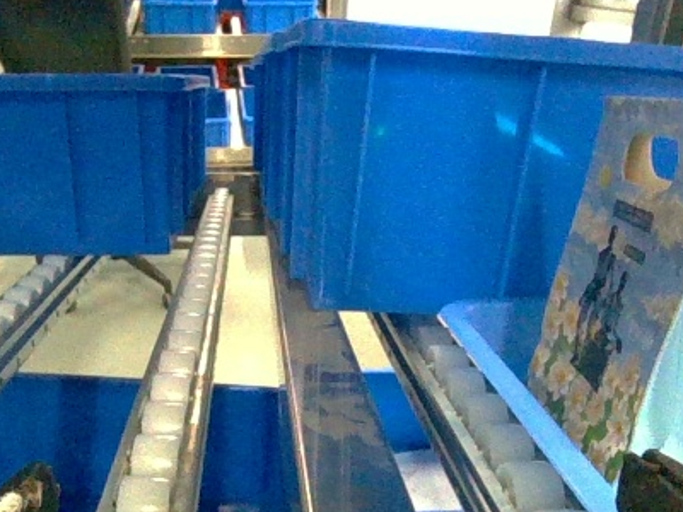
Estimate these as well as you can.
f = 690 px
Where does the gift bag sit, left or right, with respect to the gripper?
right

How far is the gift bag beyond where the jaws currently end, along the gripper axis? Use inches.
5.6

